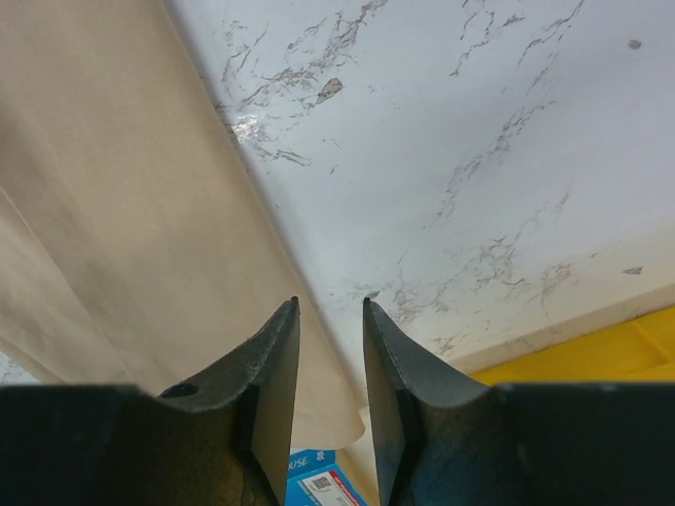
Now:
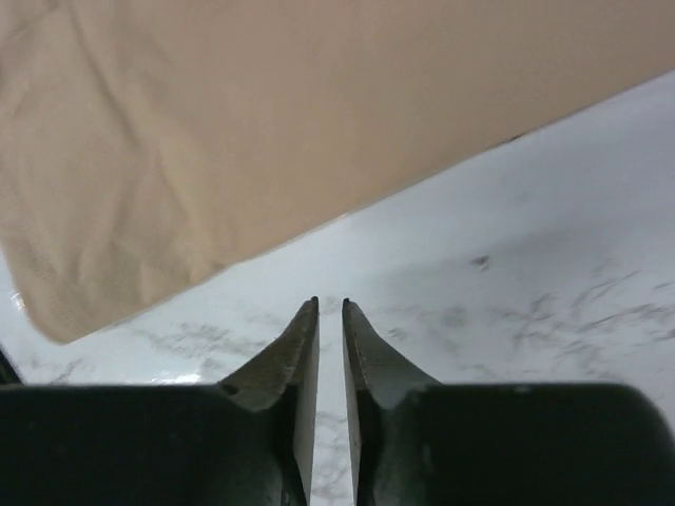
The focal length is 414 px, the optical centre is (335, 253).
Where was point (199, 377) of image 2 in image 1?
out of view
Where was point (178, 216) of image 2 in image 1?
out of view
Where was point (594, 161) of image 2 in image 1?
out of view
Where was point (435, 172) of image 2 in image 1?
out of view
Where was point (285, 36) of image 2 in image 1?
out of view
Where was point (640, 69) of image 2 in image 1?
out of view
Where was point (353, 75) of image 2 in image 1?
out of view
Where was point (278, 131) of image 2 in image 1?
out of view
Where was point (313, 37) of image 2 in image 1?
out of view
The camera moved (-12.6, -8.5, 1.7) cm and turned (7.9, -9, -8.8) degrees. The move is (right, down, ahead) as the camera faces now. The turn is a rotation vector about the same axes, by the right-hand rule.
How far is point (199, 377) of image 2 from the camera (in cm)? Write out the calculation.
Match in image 1: out of view, so can't triangulate
Estimated depth ≈ 24.8 cm
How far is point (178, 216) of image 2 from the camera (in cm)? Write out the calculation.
Match in image 1: out of view, so can't triangulate
Estimated depth ≈ 20.4 cm
